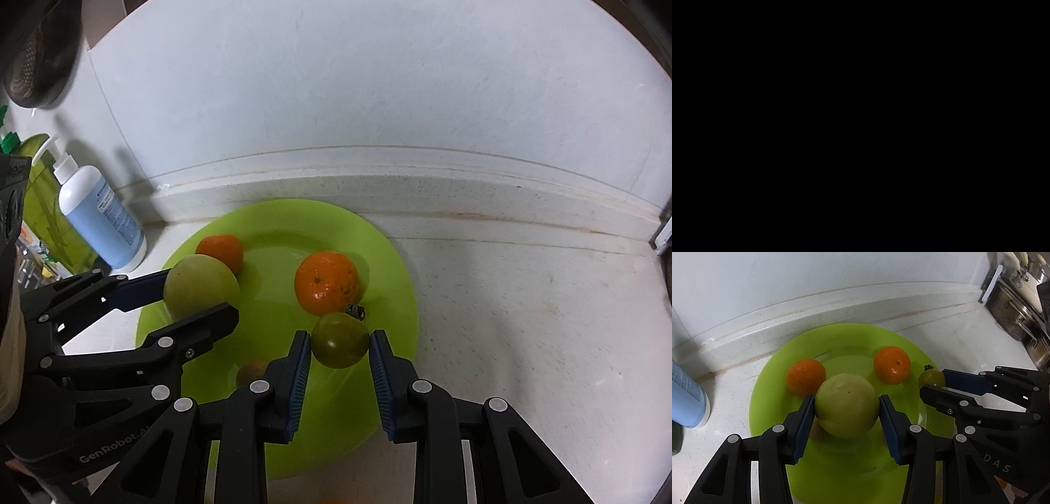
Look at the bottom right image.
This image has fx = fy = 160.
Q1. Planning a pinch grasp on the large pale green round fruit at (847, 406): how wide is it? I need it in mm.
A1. 44 mm or so.

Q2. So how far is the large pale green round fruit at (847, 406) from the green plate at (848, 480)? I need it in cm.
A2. I get 8.4 cm.

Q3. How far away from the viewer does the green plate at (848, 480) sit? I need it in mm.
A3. About 114 mm.

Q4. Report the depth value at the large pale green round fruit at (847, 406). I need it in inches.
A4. 3.8 in from the camera.

